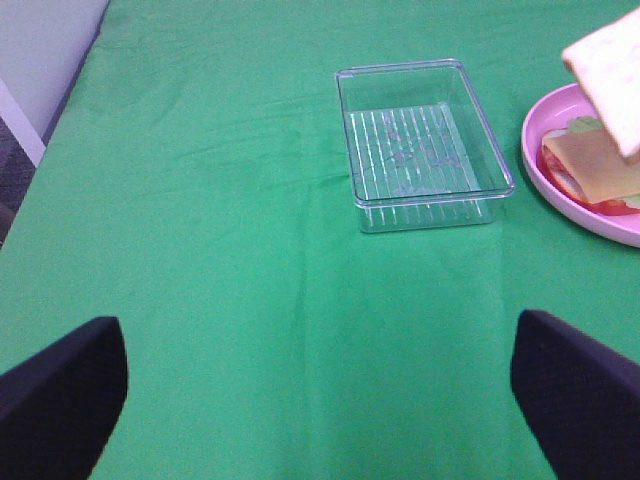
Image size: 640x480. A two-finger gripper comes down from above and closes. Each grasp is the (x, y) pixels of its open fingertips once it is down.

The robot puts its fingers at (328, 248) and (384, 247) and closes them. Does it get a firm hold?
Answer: No

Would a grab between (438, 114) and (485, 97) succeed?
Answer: Yes

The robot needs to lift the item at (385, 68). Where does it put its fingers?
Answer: [[451, 143], [503, 143]]

